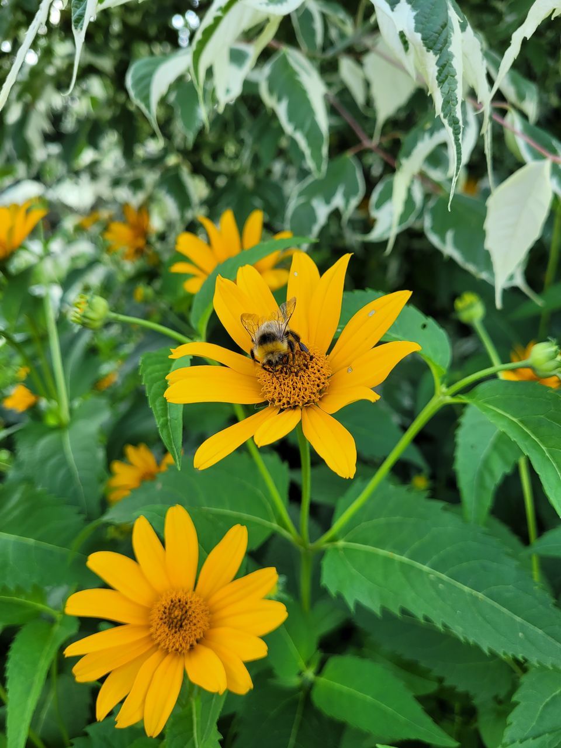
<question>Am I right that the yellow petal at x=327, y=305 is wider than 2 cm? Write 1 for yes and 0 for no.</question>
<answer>0</answer>
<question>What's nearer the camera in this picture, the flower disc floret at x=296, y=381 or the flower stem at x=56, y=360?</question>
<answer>flower disc floret</answer>
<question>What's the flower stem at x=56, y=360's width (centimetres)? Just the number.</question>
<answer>0.3</answer>
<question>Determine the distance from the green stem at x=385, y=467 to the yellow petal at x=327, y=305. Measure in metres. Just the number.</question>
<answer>0.045</answer>
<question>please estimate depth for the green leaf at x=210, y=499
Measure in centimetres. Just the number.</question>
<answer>20.9</answer>
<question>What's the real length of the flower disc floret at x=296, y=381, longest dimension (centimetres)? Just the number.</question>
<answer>1.8</answer>
